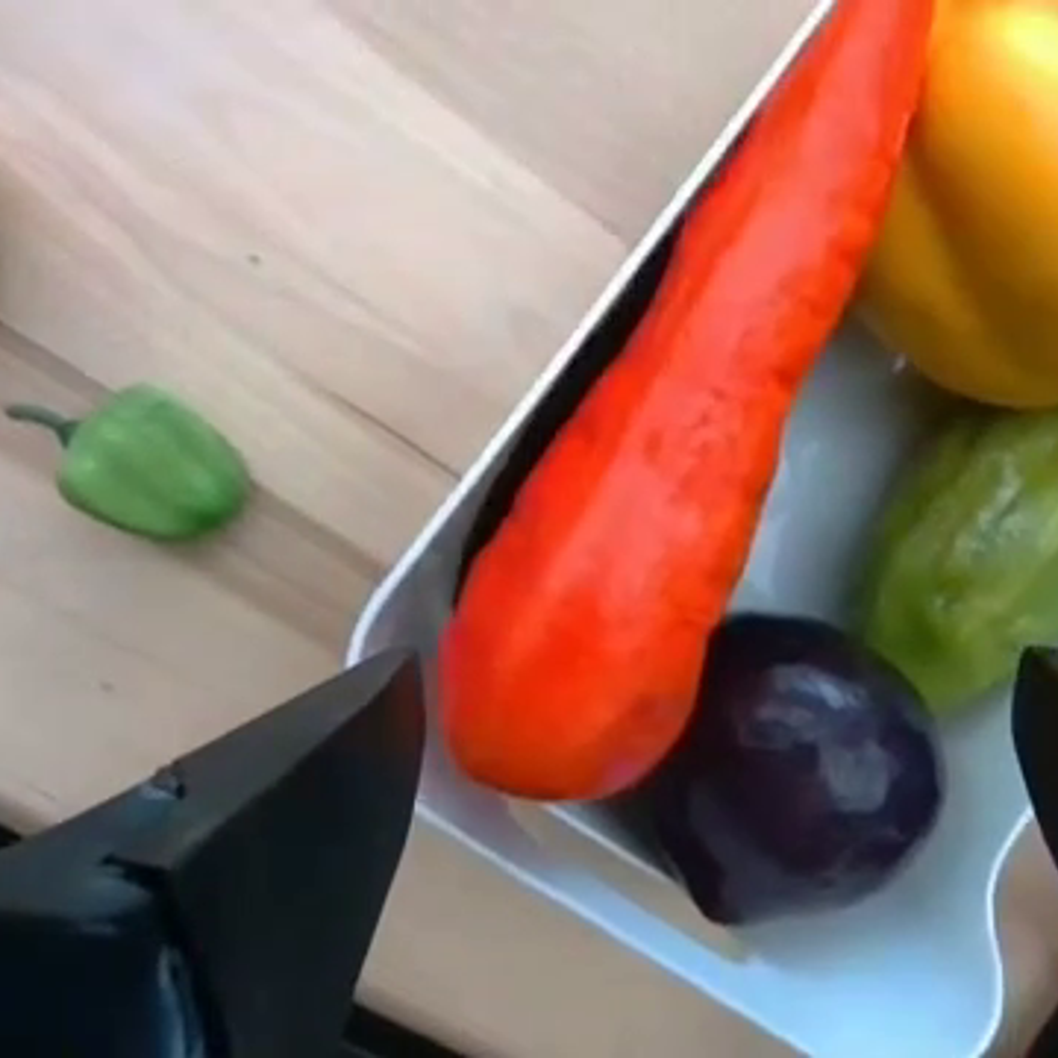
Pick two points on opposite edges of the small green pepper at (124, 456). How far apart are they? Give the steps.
Real size ~ 2.9 cm
Edges: (94, 518), (159, 389)
Apparent size = sqrt((159 - 94)**2 + (518 - 389)**2) = 144 px
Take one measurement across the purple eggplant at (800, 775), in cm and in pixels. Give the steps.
Real size ~ 6.0 cm
Edges: (723, 925), (864, 654)
Apparent size = sqrt((864 - 723)**2 + (925 - 654)**2) = 305 px
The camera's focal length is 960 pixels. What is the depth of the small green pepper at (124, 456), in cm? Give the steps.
Distance from the camera = focal length * real size / apparent size = 960 * 2.9 / 144 = 19.3 cm
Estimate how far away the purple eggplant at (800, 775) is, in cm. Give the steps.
Distance from the camera = focal length * real size / apparent size = 960 * 6.0 / 305 = 18.9 cm
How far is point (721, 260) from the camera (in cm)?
13.6
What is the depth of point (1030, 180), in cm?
15.3
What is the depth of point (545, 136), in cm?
21.6
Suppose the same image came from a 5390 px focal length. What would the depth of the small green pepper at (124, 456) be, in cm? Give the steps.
Distance from the camera = focal length * real size / apparent size = 5390 * 2.9 / 144 = 108.5 cm
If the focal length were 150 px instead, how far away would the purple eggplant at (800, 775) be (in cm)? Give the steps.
Distance from the camera = focal length * real size / apparent size = 150 * 6.0 / 305 = 3.0 cm
